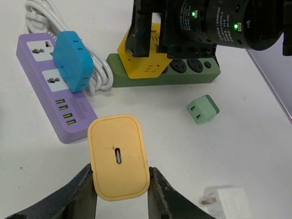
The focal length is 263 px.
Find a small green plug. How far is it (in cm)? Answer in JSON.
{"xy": [202, 109], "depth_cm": 45.3}
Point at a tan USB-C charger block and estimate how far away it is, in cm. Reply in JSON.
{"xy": [119, 154], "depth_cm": 13.1}
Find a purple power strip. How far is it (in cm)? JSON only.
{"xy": [63, 116], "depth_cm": 32.4}
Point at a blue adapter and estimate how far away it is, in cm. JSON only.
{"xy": [72, 60], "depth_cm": 31.0}
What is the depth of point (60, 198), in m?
0.094
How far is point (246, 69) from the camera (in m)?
0.635
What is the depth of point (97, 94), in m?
0.400
